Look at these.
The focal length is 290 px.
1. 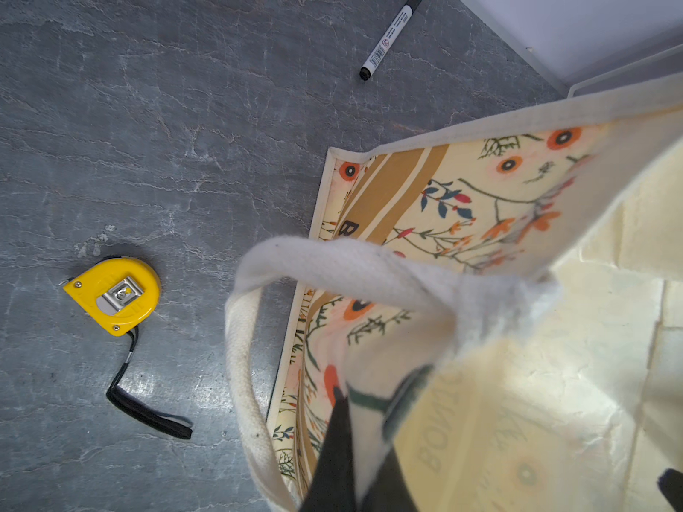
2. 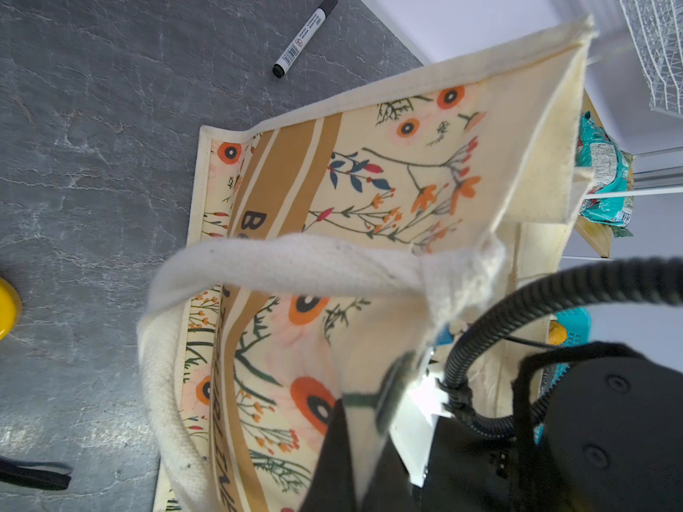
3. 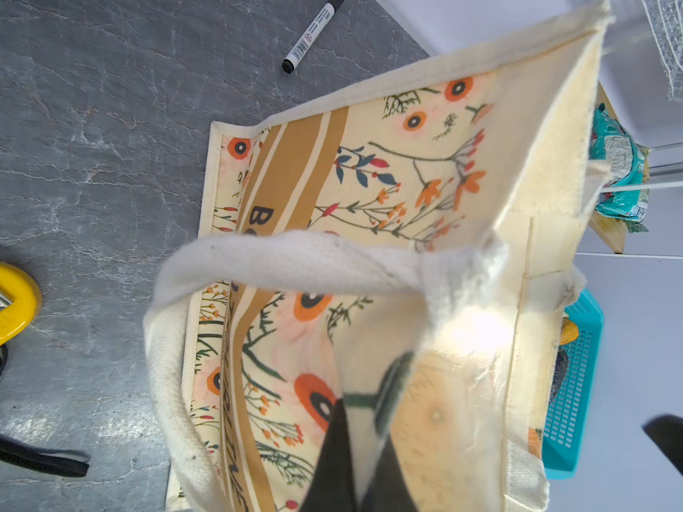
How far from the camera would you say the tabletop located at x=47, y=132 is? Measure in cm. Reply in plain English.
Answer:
I'd estimate 23.9 centimetres.
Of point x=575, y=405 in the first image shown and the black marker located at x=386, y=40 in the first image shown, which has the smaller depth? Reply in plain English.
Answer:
Looks like point x=575, y=405 in the first image shown.
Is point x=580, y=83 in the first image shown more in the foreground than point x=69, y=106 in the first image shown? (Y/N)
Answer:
N
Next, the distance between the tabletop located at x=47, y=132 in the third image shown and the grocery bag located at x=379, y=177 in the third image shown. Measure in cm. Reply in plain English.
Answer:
Estimated: 27.8 centimetres.
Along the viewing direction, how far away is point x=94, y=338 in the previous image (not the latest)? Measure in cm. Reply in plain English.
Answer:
Close to 25.8 centimetres.
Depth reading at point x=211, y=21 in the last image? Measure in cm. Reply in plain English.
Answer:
Maybe 29.5 centimetres.
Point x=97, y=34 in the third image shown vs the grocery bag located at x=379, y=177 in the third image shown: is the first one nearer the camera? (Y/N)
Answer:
N
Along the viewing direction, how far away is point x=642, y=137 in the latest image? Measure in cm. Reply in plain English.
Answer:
55.6 centimetres, roughly.
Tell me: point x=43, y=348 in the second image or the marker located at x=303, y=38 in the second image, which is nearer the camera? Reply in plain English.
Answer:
I'd say point x=43, y=348 in the second image.
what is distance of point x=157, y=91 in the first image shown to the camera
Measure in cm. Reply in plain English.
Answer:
Somewhere near 27.0 centimetres.
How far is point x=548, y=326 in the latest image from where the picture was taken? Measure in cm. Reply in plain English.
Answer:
Looks like 24.8 centimetres.
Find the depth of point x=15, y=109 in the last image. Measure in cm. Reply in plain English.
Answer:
I'd estimate 22.9 centimetres.
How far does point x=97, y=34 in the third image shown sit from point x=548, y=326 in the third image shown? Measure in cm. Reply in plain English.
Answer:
That's roughly 45.7 centimetres.
